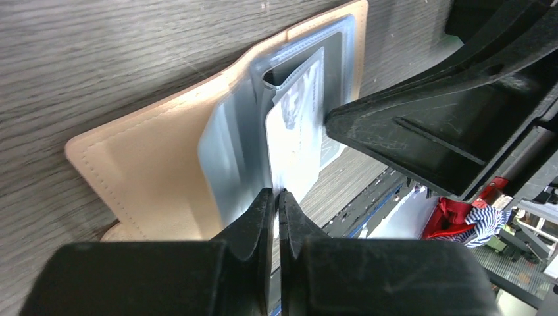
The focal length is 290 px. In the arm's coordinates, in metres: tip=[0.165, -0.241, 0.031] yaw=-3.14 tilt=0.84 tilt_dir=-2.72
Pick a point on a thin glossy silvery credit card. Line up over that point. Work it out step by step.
Thin glossy silvery credit card: pixel (295, 116)
Spot straight below the gripper: (256, 183)
Error right in the picture ≈ 0.019 m
Error up in the picture ≈ 0.037 m
Picture right, in the arm's axes = (cos(yaw), sin(yaw)) = (cos(-3.14), sin(-3.14)) = (-1.000, -0.002)
Picture up, in the arm's axes = (-sin(yaw), cos(yaw)) = (0.002, -1.000)
Move = error right × picture right + error up × picture up = 0.019 × (-1.000, -0.002) + 0.037 × (0.002, -1.000) = (-0.019, -0.037) m
Target = tip + move = (0.165, -0.241) + (-0.019, -0.037) = (0.146, -0.278) m
Distance to move = √((-0.019)² + (-0.037)²) = 0.042 m
Lined up before moving (within 0.02 m)? 0.042 ≥ 0.02, so no
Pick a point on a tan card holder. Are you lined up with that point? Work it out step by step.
Tan card holder: pixel (132, 157)
Spot straight below the gripper: (256, 183)
Error right in the picture ≈ -0.056 m
Error up in the picture ≈ 0.040 m
Picture right, in the arm's axes = (cos(yaw), sin(yaw)) = (cos(-3.14), sin(-3.14)) = (-1.000, -0.002)
Picture up, in the arm's axes = (-sin(yaw), cos(yaw)) = (0.002, -1.000)
Move = error right × picture right + error up × picture up = -0.056 × (-1.000, -0.002) + 0.040 × (0.002, -1.000) = (0.056, -0.040) m
Target = tip + move = (0.165, -0.241) + (0.056, -0.040) = (0.221, -0.281) m
Distance to move = √(0.056² + (-0.040)²) = 0.069 m
Lined up (within 0.02 m)? 0.069 ≥ 0.02, so no
